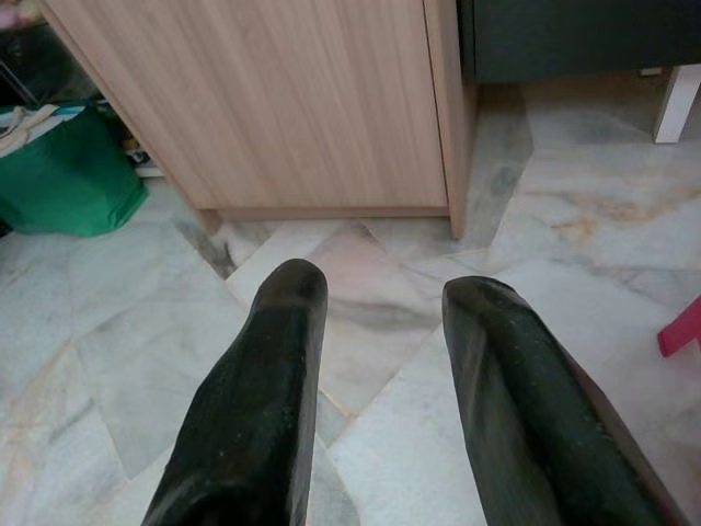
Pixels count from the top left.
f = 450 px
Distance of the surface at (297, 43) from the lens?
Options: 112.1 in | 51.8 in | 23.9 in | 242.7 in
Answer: 23.9 in
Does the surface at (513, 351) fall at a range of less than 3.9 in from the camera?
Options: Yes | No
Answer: Yes
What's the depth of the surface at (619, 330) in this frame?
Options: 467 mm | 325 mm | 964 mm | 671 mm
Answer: 671 mm
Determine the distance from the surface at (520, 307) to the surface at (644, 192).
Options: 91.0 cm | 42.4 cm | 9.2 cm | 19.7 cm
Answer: 91.0 cm
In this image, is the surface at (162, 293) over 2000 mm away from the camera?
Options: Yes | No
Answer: No
